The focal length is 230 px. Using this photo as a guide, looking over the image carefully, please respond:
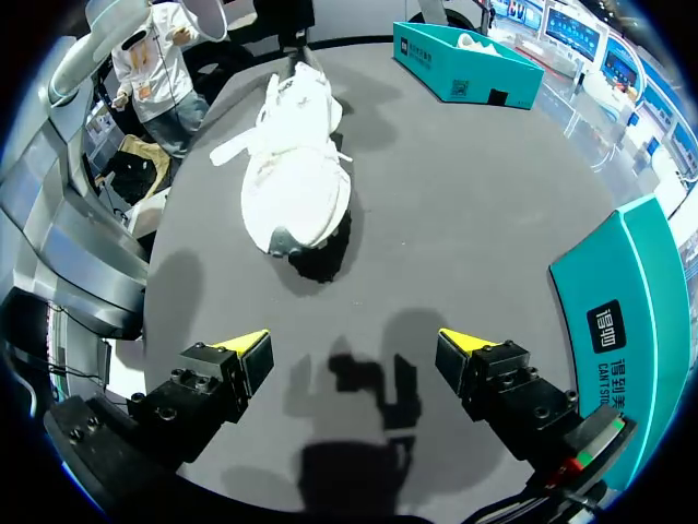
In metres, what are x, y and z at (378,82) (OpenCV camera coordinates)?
(0.071, -0.445, 0.445)

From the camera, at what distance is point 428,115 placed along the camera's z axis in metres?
0.37

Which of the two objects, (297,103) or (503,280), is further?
(503,280)

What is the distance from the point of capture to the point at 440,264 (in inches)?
9.86

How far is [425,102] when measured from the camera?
391mm

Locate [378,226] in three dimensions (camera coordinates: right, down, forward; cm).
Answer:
(3.6, -4.3, 27.9)

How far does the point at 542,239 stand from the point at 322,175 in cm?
30.6

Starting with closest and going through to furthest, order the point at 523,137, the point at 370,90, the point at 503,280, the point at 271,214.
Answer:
1. the point at 271,214
2. the point at 503,280
3. the point at 523,137
4. the point at 370,90

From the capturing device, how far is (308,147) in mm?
191

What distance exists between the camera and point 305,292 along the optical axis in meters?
0.26

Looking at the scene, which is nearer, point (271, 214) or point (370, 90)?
point (271, 214)

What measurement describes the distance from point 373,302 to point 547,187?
365mm

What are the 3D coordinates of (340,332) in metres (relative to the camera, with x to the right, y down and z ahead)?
(-0.009, 0.073, 0.234)

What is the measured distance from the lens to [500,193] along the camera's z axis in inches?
11.01

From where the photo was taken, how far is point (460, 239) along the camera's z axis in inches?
10.22

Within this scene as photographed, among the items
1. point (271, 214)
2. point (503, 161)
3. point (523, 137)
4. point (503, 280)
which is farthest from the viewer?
point (523, 137)

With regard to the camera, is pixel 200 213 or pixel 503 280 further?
pixel 200 213

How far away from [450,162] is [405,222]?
14.1 cm

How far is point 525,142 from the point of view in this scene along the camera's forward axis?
0.32 metres

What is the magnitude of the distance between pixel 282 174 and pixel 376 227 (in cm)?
13.4

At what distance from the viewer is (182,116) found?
31.13 inches

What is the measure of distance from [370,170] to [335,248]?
0.13m

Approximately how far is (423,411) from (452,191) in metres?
0.28
